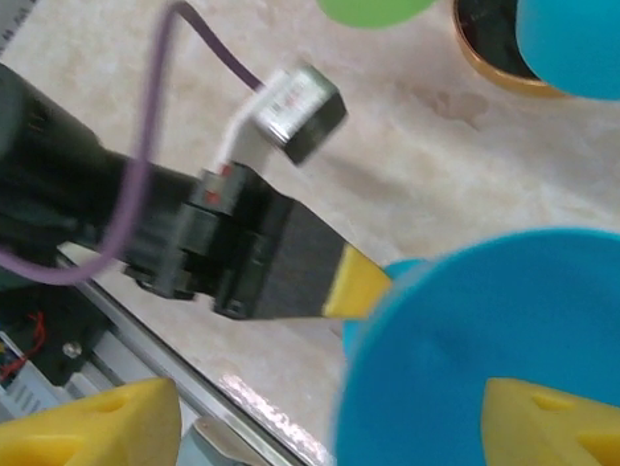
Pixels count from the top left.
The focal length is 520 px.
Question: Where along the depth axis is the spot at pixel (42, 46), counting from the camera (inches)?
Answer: 22.9in.

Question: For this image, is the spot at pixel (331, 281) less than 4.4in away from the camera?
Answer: No.

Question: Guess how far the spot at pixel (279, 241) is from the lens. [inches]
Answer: 9.6in.

